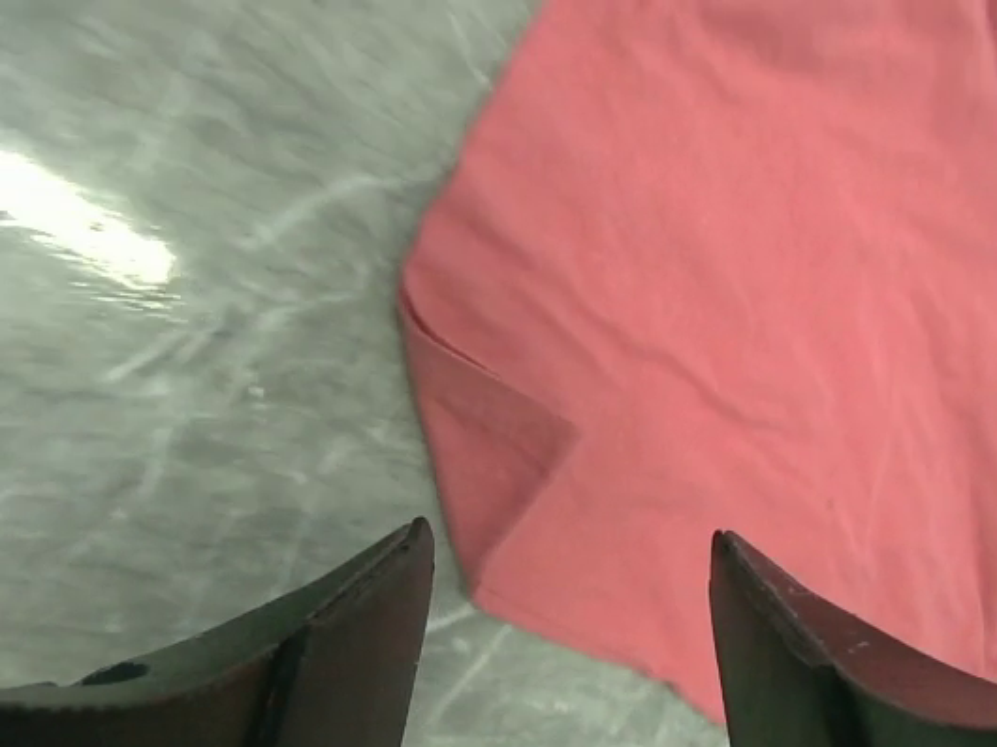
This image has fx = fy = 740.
- the red cloth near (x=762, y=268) distance along gripper axis: 212 mm.
- the red cloth lateral side relative to the gripper: Right.
